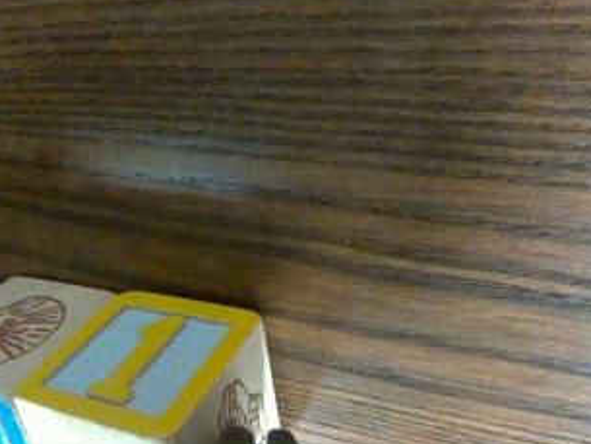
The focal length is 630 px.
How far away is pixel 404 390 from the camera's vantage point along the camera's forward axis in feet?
0.339

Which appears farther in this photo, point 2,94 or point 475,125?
point 2,94

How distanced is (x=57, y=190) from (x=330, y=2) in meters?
0.063

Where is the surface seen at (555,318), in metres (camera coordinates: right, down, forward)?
(0.035, 0.013, 0.088)

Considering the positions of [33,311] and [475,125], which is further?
[33,311]

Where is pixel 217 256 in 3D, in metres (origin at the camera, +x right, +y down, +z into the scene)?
(-0.013, 0.006, 0.106)

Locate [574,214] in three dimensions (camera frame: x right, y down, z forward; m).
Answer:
(0.035, -0.001, 0.080)

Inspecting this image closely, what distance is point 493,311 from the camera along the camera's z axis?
91mm

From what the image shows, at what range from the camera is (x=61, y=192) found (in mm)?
114

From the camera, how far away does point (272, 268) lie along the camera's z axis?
10.2 centimetres

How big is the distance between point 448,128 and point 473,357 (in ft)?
0.117

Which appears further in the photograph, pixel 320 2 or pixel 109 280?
pixel 109 280

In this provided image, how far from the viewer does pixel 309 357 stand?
0.108m

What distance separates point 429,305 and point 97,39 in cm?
6.5

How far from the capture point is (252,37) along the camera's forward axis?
0.283 feet

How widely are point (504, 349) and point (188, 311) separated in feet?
0.167

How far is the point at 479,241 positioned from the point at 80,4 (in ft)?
0.224

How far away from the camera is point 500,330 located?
0.092m

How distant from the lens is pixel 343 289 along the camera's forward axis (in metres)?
0.099

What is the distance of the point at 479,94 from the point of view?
78mm

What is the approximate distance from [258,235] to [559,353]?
0.047 metres
